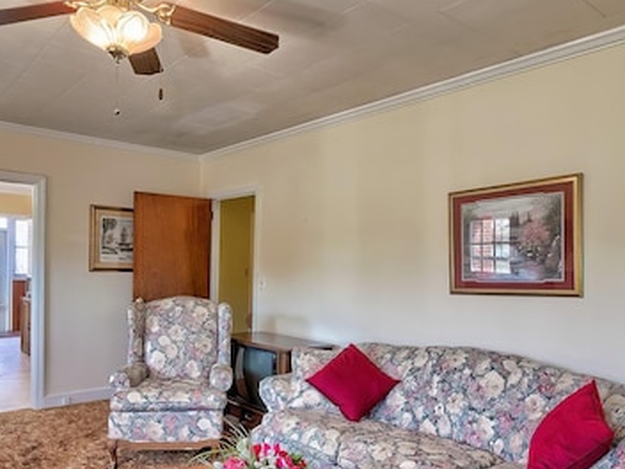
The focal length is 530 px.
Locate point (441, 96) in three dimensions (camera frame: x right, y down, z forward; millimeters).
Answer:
(848, -894, 3599)

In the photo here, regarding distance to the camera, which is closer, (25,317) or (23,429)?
(23,429)

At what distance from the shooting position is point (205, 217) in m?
5.66

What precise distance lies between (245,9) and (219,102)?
1.46m

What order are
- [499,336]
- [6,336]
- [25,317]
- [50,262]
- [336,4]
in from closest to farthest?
1. [336,4]
2. [499,336]
3. [50,262]
4. [25,317]
5. [6,336]

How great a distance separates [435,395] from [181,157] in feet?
12.9

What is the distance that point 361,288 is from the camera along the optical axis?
4022 millimetres

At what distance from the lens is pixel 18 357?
7456 mm

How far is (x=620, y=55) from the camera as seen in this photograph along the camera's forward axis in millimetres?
2796

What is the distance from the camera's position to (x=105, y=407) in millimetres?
4843

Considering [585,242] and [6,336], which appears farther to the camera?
[6,336]

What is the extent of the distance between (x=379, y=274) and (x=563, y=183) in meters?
1.42

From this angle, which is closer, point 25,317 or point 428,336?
point 428,336

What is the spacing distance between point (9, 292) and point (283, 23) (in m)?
9.16

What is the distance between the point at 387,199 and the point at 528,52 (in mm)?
1295

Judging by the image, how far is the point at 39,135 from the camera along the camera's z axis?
4903 millimetres

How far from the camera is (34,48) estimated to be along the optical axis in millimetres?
3078

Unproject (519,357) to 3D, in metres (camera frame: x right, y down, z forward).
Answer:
(1.14, 0.69, 2.90)

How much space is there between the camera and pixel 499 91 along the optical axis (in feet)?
10.8

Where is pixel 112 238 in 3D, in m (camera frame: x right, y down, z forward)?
(-2.01, 0.06, 5.29)

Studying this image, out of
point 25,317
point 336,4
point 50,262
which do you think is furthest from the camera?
point 25,317

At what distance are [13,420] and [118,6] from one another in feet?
12.6

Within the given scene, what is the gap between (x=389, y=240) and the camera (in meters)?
3.84
